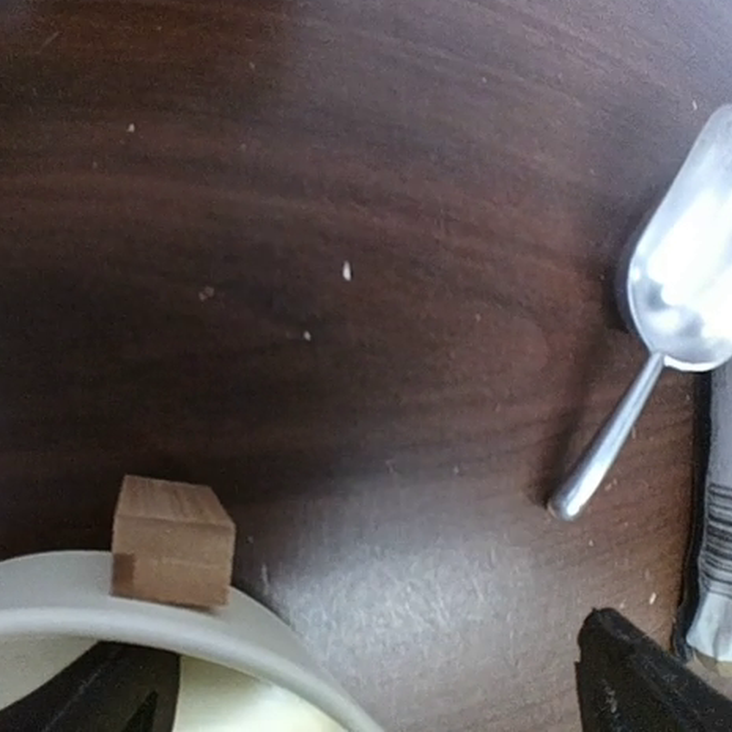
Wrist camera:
Tell me whether the jaws would still fall short of the metal scoop at pixel 698,260 once pushed 2 in along their axis. Yes.
Can you confirm the metal scoop at pixel 698,260 lies to the right of the end effector? Yes.
Tell me whether the hand should shift up or down, as the wrist camera sees it, to point at the metal scoop at pixel 698,260. Answer in a sentence. In the wrist camera image, pointing straight at the metal scoop at pixel 698,260 requires the gripper to move up.
